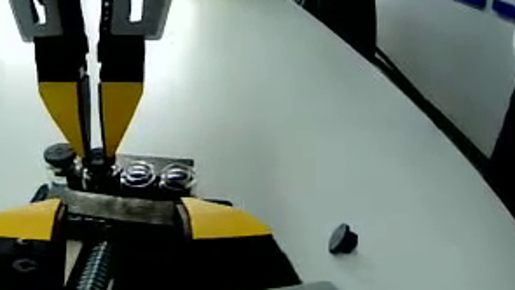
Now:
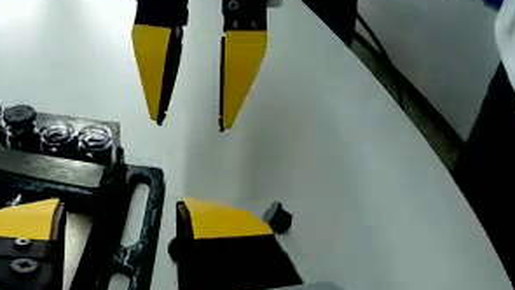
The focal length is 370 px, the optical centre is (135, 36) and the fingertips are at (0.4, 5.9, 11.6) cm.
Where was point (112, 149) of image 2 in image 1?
[193, 187]
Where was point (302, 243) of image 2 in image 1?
[369, 261]
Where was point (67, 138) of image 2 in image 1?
[148, 179]
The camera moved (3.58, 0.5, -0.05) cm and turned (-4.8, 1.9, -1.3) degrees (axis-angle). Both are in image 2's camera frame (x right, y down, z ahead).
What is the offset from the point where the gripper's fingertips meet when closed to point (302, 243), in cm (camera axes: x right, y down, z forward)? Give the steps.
Match in image 1: (369, 261)
Lens distortion: too large to triangulate
Depth by eye: about 17.5 cm
Right of the camera: about 9.8 cm
Down from the camera: about 12.0 cm
From the fingertips = (right, down, depth) - fingertips = (9.8, 12.0, 17.5) - (0.4, 5.9, 11.6) = (9.4, 6.1, 5.9) cm
Between the fingers? no
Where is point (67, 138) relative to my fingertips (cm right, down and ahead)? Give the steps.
Match in image 1: (148, 179)
Lens distortion: small
Without the rotation = (148, 179) rotated by (4.8, -1.9, 1.3) degrees = (133, 144)
Parallax in x = 133 - 67 = 66 px
Pixels from centre = 133 - 135 = -2 px
Depth = (focal length * move right - pixels from centre * move ahead) / parallax = (370 * 3.58 - (-2) * (-0.05)) / 66 = (1324.6 - 0.1) / 66 = 1324.5 / 66 = 20.1 cm
Right of the camera: about -3.9 cm
Down from the camera: about 5.7 cm
From the fingertips = (right, down, depth) - fingertips = (-3.9, 5.7, 20.1) - (0.4, 5.9, 11.6) = (-4.3, -0.2, 8.5) cm
Between the fingers? no
